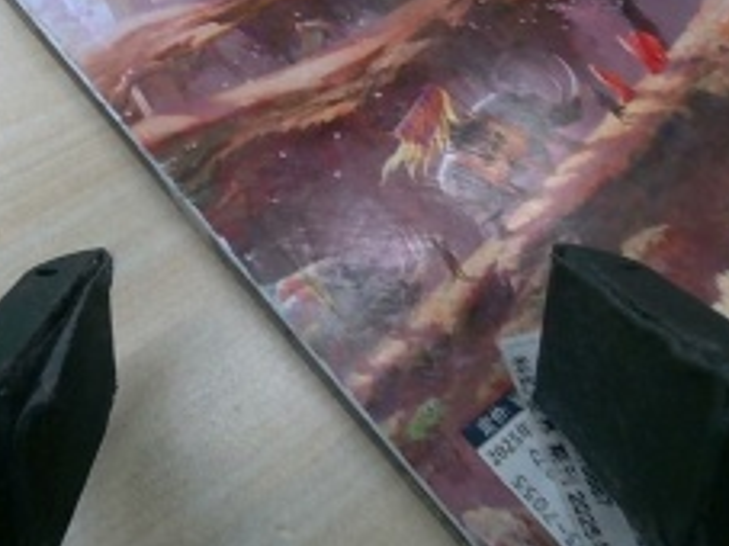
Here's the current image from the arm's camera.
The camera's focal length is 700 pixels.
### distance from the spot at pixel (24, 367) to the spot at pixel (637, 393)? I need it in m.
0.063 meters.

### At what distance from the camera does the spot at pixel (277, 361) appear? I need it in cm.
11.7 centimeters.

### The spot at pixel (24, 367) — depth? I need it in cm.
6.4 centimeters.

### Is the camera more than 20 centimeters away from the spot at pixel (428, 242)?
No.

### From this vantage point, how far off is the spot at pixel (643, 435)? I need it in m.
0.078 meters.

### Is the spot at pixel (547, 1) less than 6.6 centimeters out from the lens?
No.

